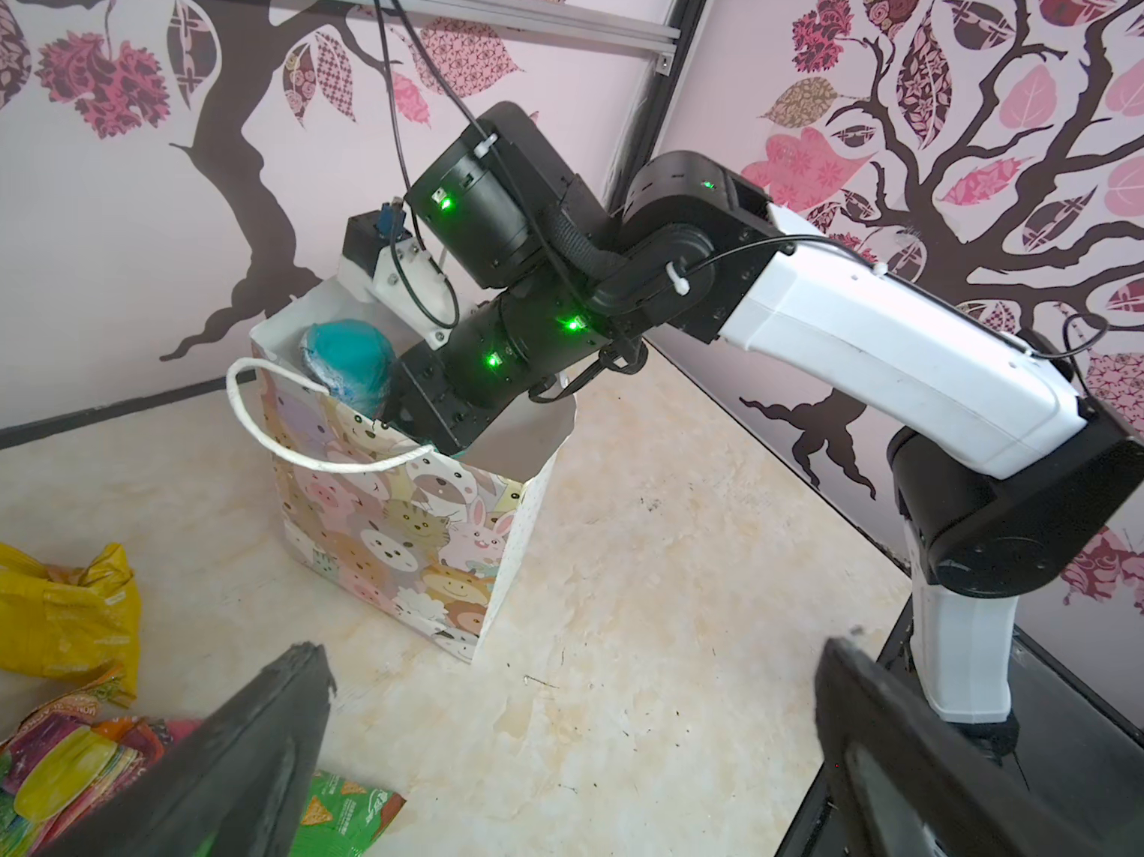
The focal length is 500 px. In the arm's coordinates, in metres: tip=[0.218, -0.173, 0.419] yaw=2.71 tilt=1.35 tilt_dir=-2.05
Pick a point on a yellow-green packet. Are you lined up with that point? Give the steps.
Yellow-green packet: at (41, 768)
Where the gripper would land if it went straight down: below the picture
Offset right in the picture ≈ -0.242 m
Offset up in the picture ≈ 0.057 m
Picture right, in the arm's axes = (cos(yaw), sin(yaw)) = (cos(2.71), sin(2.71)) = (-0.908, 0.418)
Picture up, in the arm's axes = (-sin(yaw), cos(yaw)) = (-0.418, -0.908)
Move = offset right × picture right + offset up × picture up = -0.242 × (-0.908, 0.418) + 0.057 × (-0.418, -0.908) = (0.196, -0.153) m
New position = tip + move = (0.218, -0.173) + (0.196, -0.153) = (0.414, -0.326) m
Length of the move = √(0.196² + (-0.153)²) = 0.249 m
Lined up (within 0.02 m)? 0.249 ≥ 0.02, so no
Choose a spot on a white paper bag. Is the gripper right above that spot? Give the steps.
White paper bag: at (418, 537)
Where the gripper would land if it went straight down: below the picture
Offset right in the picture ≈ -0.051 m
Offset up in the picture ≈ 0.177 m
Picture right, in the arm's axes = (cos(yaw), sin(yaw)) = (cos(2.71), sin(2.71)) = (-0.908, 0.418)
Picture up, in the arm's axes = (-sin(yaw), cos(yaw)) = (-0.418, -0.908)
Move = offset right × picture right + offset up × picture up = -0.051 × (-0.908, 0.418) + 0.177 × (-0.418, -0.908) = (-0.028, -0.182) m
New position = tip + move = (0.218, -0.173) + (-0.028, -0.182) = (0.190, -0.355) m
Length of the move = √((-0.028)² + (-0.182)²) = 0.184 m
Lined up (within 0.02 m)? 0.184 ≥ 0.02, so no
